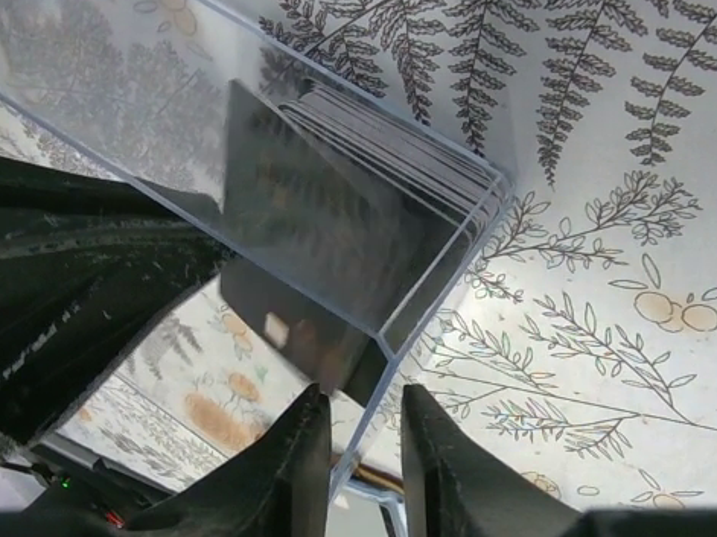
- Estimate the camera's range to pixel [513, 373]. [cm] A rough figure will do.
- 20 cm
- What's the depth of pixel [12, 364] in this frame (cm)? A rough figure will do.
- 16 cm
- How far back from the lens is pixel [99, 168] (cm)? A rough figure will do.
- 26 cm
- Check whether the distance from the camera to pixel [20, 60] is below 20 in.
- yes
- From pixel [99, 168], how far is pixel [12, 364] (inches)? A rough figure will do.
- 5 in
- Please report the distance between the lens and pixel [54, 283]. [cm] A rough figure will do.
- 16 cm
